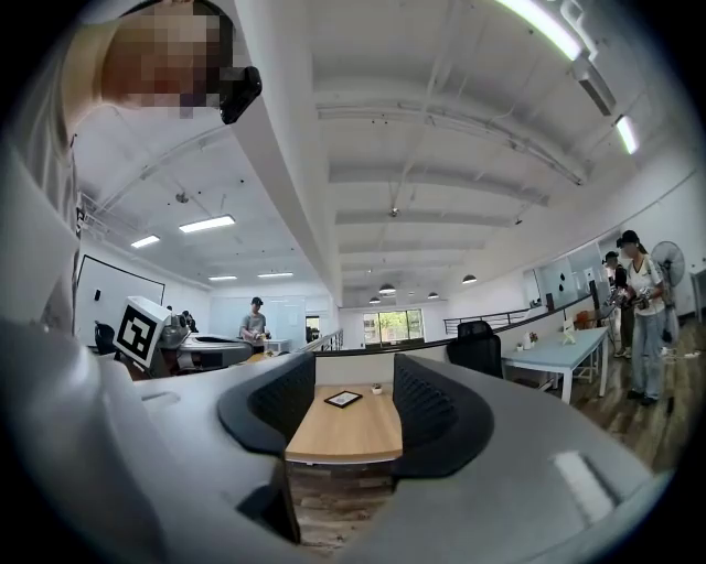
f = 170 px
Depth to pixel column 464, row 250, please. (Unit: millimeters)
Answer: It's roughly 5739 mm from the lens.
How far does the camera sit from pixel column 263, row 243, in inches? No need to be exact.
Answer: That's 192 in.
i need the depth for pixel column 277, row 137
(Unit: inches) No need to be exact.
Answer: Pixel column 277, row 137 sits about 28 in away.
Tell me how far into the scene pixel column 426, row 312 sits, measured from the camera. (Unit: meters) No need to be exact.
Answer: 6.95 m from the camera.
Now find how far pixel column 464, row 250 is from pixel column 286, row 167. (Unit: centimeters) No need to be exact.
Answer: Roughly 679 cm in a straight line.
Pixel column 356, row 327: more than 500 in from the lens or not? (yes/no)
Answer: No
